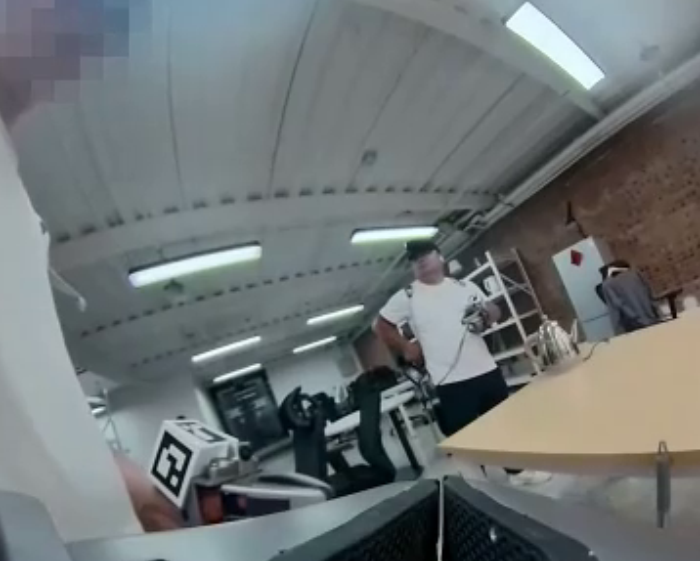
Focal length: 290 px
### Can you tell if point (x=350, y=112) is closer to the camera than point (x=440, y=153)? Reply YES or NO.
YES.

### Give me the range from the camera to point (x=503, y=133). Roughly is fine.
2.4 metres.

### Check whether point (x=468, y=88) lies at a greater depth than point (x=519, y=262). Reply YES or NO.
NO.

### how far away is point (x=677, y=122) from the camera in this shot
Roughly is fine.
1.6 metres.

